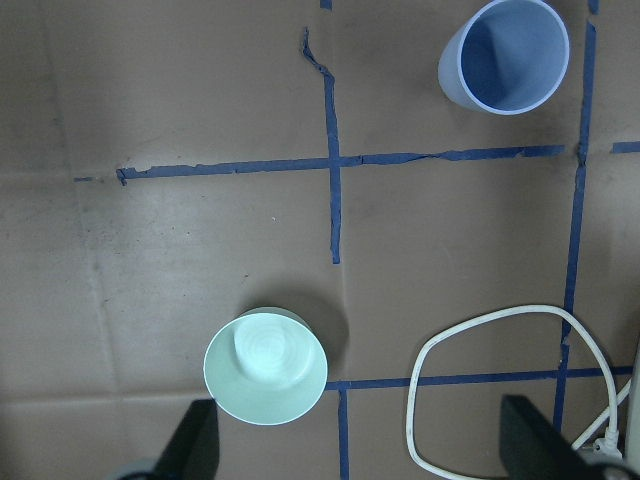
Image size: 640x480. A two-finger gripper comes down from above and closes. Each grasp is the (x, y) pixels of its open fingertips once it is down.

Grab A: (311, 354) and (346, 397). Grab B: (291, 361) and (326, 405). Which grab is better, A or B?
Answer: B

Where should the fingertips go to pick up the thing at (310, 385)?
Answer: [[301, 364], [335, 371]]

